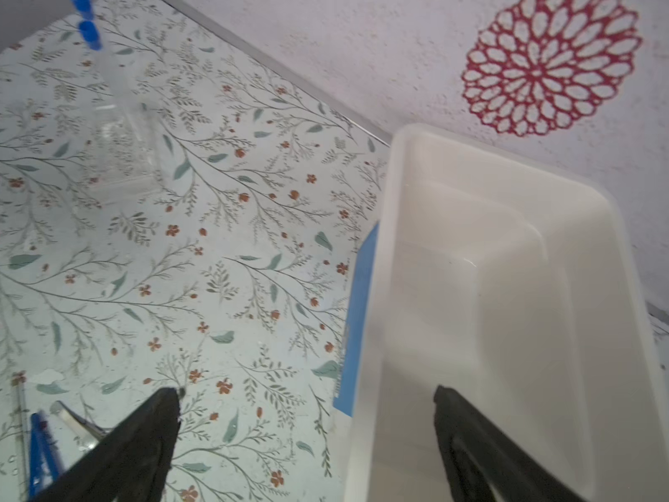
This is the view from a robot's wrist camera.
Before grasping the blue lid at (x=88, y=30), what lateral and vertical alignment move is needed?
Answer:
8.0 inches left, 5.4 inches up
What distance along the pointing axis separates the jaws from the blue lid at (x=88, y=30)?
Answer:
10.4 inches
